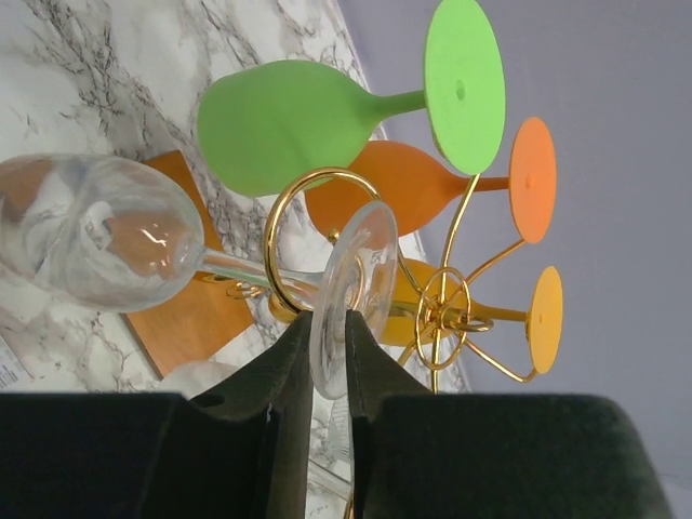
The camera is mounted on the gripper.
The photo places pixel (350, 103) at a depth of 0.221 m.
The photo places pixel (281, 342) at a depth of 0.109 m.
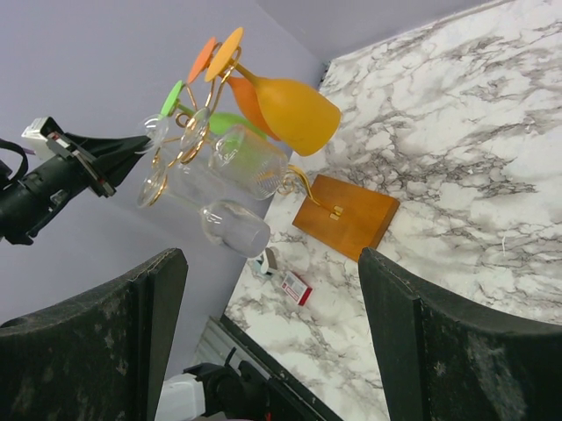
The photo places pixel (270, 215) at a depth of 0.837 m.
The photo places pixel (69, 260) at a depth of 0.671 m.
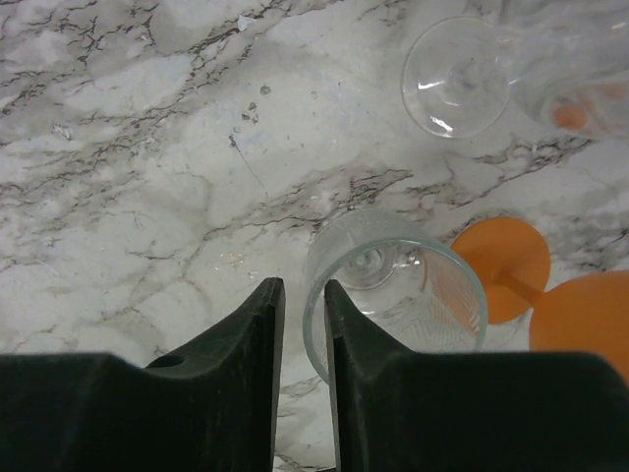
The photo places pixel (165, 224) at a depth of 0.240 m.
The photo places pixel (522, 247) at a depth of 0.254 m.
